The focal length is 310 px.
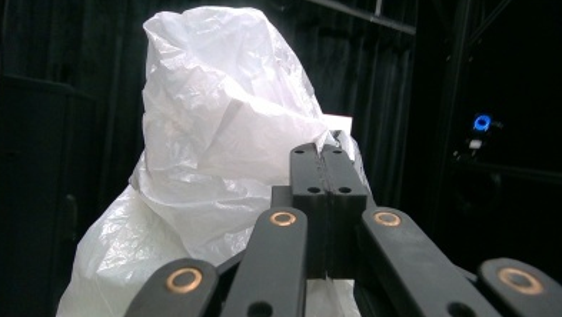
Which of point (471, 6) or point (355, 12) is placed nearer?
point (471, 6)

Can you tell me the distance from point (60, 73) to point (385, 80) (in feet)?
7.367

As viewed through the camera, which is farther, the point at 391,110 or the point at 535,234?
the point at 391,110

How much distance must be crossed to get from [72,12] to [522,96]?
2.327m

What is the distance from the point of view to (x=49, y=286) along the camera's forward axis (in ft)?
4.126

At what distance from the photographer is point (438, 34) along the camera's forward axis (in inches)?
58.92

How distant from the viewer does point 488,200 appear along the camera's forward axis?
1.379m

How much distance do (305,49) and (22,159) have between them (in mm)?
1769

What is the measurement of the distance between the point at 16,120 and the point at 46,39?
84.4 centimetres

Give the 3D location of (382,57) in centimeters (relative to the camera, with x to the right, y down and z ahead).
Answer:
(81.8, -81.2, 247.1)

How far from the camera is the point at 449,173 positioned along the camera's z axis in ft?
4.942

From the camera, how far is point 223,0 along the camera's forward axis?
203.0cm

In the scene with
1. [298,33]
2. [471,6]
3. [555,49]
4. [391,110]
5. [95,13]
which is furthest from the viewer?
[391,110]

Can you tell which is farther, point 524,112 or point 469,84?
point 469,84

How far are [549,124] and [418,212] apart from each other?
25.58 inches

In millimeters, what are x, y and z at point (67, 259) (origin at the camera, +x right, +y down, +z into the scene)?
(-932, 441, 1366)

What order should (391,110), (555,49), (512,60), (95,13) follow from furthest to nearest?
(391,110) → (95,13) → (512,60) → (555,49)

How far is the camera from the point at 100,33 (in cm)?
181.0

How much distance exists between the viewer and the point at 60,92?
1209 millimetres

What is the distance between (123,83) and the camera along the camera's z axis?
187.7 cm

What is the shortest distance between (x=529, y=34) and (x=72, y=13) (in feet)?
7.555

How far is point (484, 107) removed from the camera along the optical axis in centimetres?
143.5

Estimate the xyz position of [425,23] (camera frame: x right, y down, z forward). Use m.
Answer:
(0.697, -0.653, 1.471)
